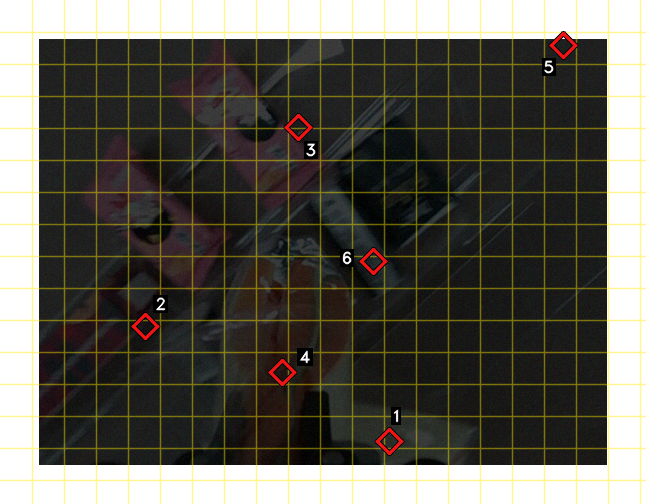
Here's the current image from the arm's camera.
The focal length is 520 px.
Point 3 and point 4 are 32 centimeters apart.
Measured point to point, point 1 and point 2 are 26 centimeters apart.
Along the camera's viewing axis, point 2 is 46 centimeters out.
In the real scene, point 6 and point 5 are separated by 27 centimeters, point to point.
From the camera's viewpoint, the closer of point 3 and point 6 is point 6.
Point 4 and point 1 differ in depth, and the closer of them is point 4.
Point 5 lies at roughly 42 centimeters from the camera.
